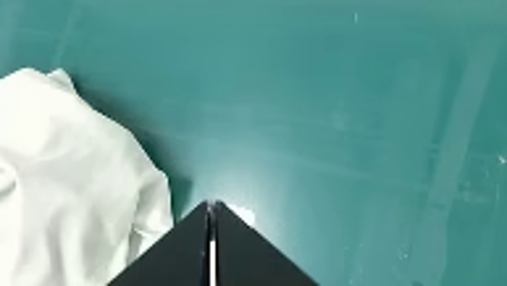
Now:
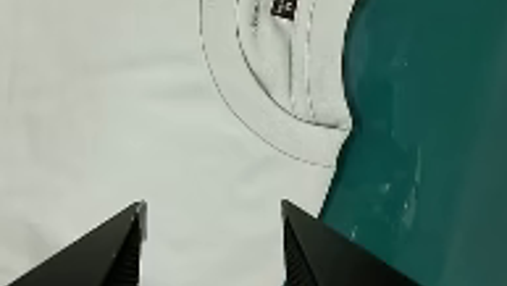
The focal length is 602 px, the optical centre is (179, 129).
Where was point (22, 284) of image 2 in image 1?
on the gripper
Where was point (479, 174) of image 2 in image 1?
out of view
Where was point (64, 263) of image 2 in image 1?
on the gripper
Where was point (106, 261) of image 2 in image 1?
on the gripper
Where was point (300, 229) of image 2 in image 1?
on the gripper
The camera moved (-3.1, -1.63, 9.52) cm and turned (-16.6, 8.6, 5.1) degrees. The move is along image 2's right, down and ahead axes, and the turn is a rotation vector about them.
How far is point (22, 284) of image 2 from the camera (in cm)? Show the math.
Match in image 1: it moves with the camera, so can't triangulate
Depth ~ 11.5 cm
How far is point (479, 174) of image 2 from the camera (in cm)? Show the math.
Match in image 1: out of view, so can't triangulate
Depth ~ 37.5 cm
